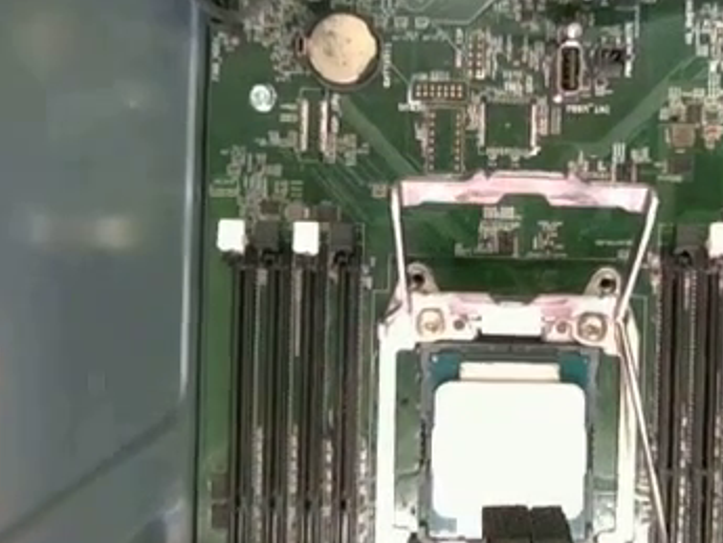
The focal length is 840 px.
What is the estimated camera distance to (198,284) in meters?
0.253

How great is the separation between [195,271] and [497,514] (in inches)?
5.01

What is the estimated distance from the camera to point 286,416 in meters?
0.252

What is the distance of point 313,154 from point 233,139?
24 millimetres

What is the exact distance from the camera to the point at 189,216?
0.245m

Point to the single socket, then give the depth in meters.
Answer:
[401,424], 0.247 meters

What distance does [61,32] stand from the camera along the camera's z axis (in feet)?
0.560

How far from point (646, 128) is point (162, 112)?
13.5 cm

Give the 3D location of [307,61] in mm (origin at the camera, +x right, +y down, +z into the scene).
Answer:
(-15, -60, 239)

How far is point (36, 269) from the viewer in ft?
0.547

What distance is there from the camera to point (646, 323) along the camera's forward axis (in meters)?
0.237

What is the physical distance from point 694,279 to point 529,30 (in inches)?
3.44

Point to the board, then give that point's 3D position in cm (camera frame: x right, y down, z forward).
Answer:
(483, 135), at (3.6, -4.0, 24.0)

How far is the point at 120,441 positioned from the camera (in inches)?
8.23

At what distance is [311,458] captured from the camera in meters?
0.250

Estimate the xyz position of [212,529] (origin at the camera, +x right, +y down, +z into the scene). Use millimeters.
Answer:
(-42, 75, 258)
